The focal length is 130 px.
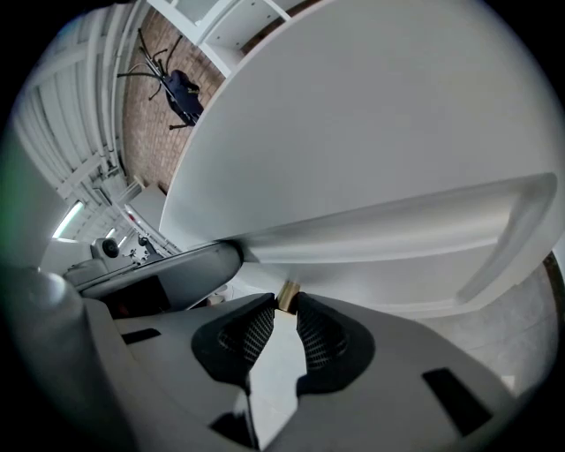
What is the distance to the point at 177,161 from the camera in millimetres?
1170
